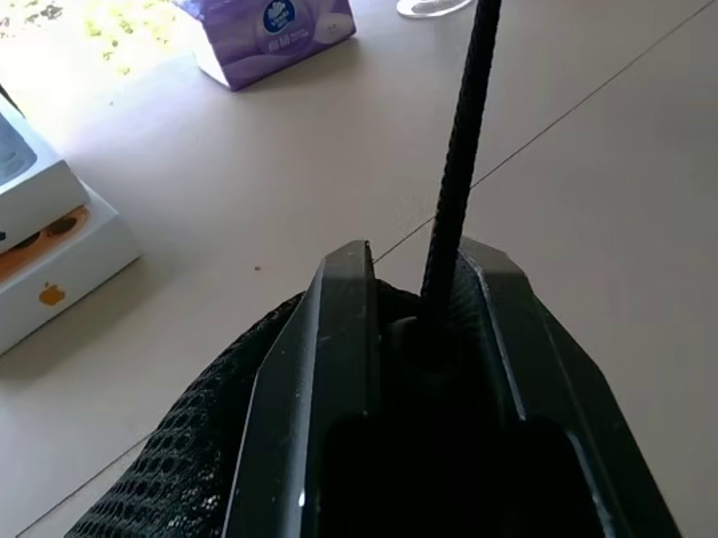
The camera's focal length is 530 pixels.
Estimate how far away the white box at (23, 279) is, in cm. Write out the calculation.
True span ≈ 3.5 cm
Endpoints: (7, 254), (50, 318)
Apparent span = sqrt((50 - 7)^2 + (318 - 254)^2) = 77 px
Depth = focal length * true span / apparent span = 530 * 3.5 / 77 = 24.1 cm
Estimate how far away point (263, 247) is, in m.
0.256
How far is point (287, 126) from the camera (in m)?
0.345
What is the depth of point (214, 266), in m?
0.254
